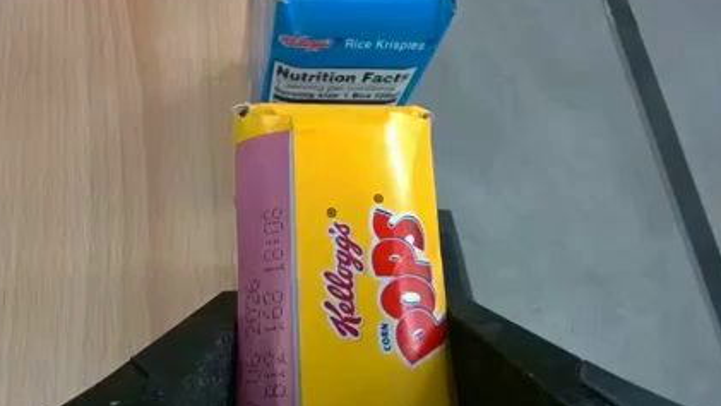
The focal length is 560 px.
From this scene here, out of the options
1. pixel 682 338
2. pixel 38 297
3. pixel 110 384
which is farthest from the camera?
pixel 682 338

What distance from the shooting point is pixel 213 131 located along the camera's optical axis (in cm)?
23.4

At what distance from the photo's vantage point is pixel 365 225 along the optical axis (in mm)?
93

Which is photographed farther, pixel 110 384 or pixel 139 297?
pixel 139 297

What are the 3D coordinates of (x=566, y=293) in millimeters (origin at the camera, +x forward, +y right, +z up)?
(1120, 395, -177)

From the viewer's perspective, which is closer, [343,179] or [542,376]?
[542,376]

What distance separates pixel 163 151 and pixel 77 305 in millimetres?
70

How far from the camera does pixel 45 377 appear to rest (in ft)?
0.603

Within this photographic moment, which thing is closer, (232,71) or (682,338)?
(232,71)

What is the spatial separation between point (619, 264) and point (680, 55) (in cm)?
60.4

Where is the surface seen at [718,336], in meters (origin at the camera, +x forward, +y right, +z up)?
(1.158, 0.700, -0.264)

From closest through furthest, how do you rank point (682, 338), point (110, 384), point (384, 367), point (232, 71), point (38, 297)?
1. point (110, 384)
2. point (384, 367)
3. point (38, 297)
4. point (232, 71)
5. point (682, 338)

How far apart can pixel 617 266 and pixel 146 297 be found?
1.139 meters

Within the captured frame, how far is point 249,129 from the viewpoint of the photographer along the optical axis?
9.8 cm

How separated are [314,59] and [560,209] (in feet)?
3.740

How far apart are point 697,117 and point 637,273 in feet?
1.478

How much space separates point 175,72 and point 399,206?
178mm

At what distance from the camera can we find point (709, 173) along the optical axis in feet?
4.331

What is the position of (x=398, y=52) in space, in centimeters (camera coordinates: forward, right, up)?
(13.5, 0.9, 3.5)

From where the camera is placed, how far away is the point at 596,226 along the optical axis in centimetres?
119.7

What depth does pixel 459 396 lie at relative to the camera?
0.097 meters

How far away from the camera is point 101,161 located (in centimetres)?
21.8

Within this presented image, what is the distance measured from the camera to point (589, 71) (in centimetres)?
135.9
